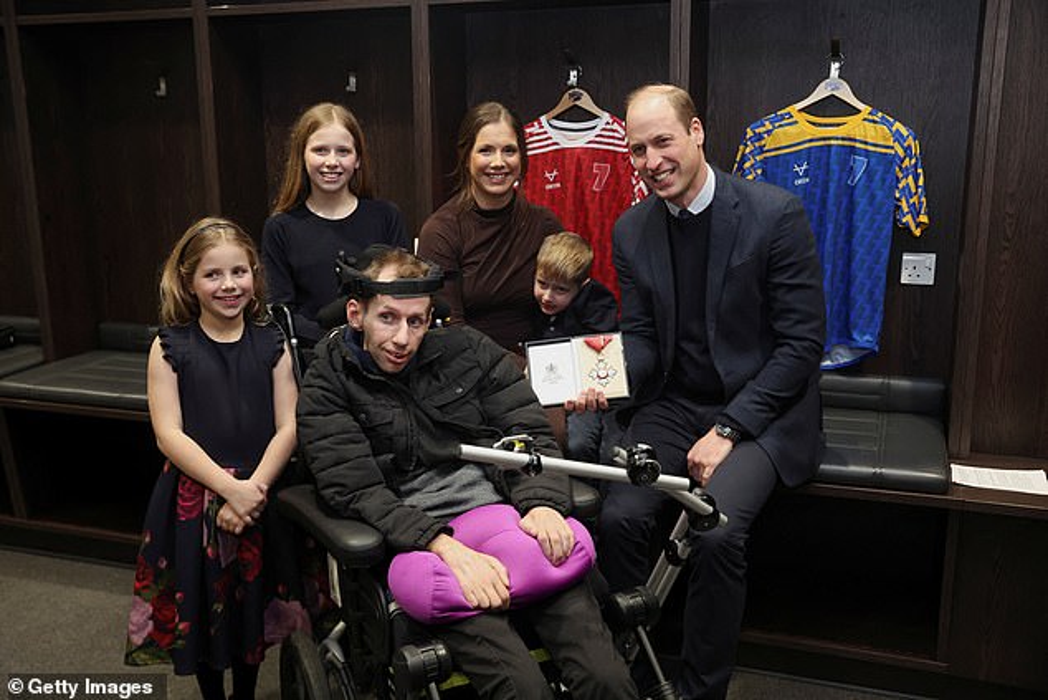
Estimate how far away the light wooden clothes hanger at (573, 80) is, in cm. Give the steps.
Edge pixels: (563, 49), (563, 116)
True size ≈ 22.0 cm
Apparent size = 116 - 49 = 67 px
Focal length ≈ 980 px
Depth = focal length * true size / apparent size = 980 * 22.0 / 67 = 321.8 cm
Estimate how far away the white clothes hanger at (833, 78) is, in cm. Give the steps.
Edge pixels: (793, 105), (867, 105)
True size ≈ 22.0 cm
Apparent size = 867 - 793 = 74 px
Depth = focal length * true size / apparent size = 980 * 22.0 / 74 = 291.4 cm
